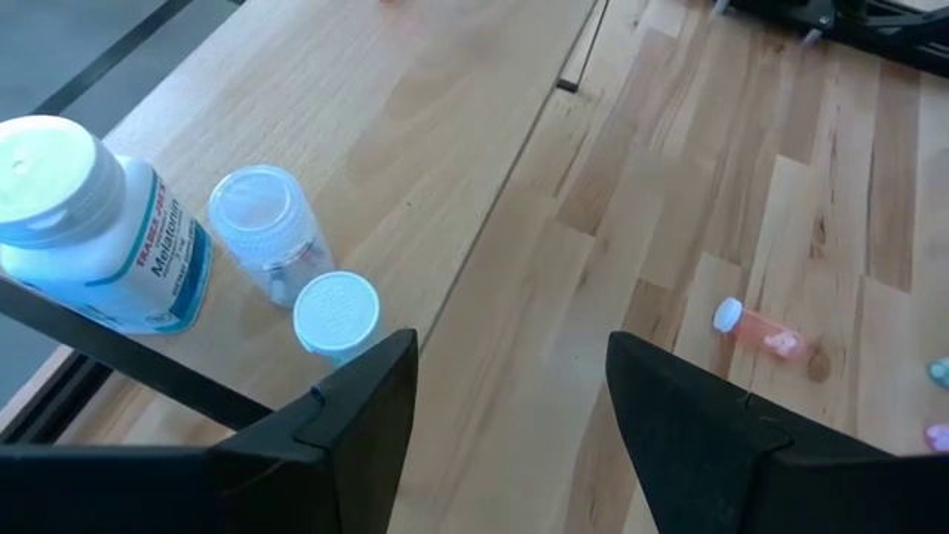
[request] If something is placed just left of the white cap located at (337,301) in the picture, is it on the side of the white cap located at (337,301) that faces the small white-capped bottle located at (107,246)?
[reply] Yes
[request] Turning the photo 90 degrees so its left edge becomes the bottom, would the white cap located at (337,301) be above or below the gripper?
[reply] Below
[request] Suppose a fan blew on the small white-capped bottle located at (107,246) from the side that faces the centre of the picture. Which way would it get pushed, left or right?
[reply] Left
